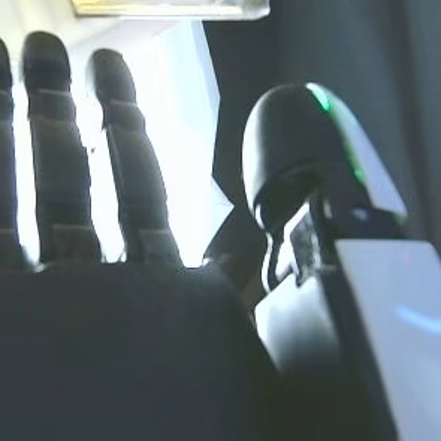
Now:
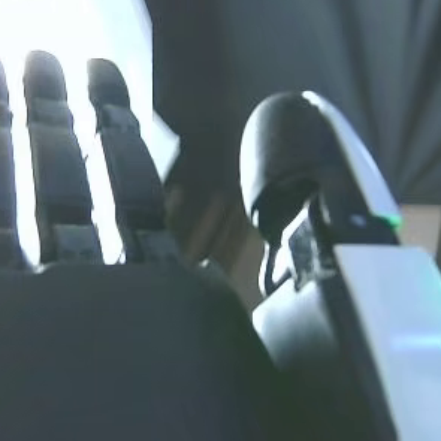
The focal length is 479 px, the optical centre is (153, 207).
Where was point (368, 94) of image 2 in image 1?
[425, 182]
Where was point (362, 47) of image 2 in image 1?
[421, 136]
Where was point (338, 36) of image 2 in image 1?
[398, 124]
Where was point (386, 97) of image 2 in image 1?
out of view
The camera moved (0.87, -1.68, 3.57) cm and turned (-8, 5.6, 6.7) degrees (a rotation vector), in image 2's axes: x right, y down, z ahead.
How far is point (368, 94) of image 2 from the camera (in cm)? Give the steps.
Same point in image 1: (425, 182)
Lens distortion: too large to triangulate
Depth by eye ≈ 89.0 cm
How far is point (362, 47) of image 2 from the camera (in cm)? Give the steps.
Same point in image 1: (421, 136)
Lens distortion: too large to triangulate
Depth by eye ≈ 82.8 cm
